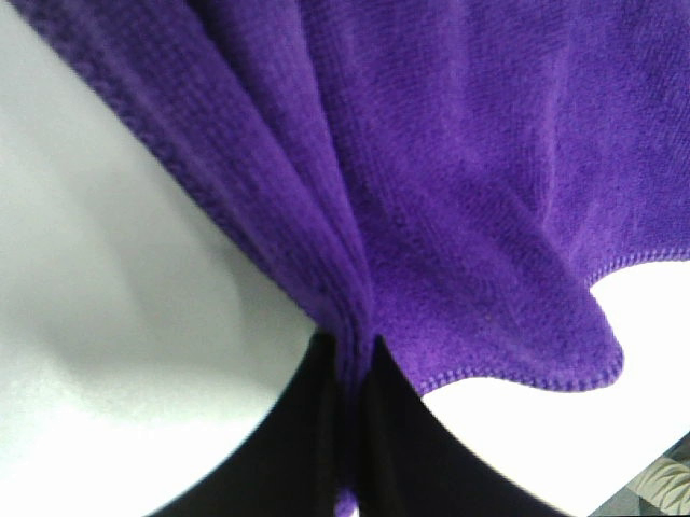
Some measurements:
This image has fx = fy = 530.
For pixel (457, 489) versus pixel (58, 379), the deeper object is pixel (58, 379).
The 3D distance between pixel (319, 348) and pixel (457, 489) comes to 4.8 centimeters.
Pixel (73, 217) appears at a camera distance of 9.2 centimeters.
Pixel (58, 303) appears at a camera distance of 9.5 centimeters.
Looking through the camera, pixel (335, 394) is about 9.5 centimeters away.
